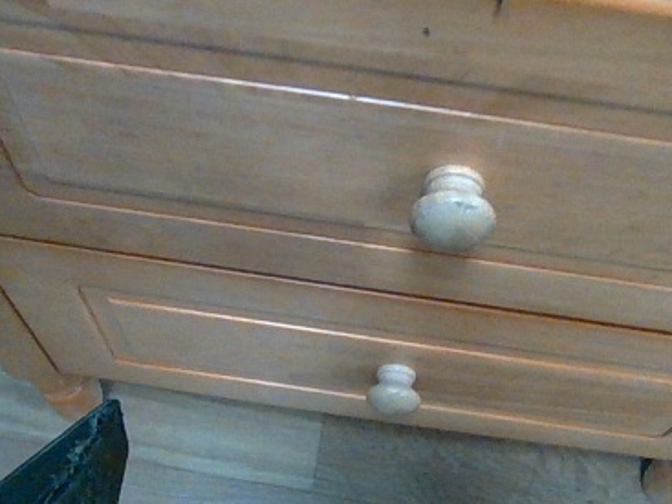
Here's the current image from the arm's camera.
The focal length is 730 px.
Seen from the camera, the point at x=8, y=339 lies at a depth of 38.3 centimeters.
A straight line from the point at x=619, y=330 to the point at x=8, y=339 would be 30.0 centimeters long.
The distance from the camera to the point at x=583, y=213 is 22.4 centimeters.
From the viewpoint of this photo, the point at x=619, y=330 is 28.2 centimeters away.
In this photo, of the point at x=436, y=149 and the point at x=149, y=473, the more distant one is the point at x=149, y=473.
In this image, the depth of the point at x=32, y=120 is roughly 22.7 centimeters.
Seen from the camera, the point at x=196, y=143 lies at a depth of 22.3 centimeters.
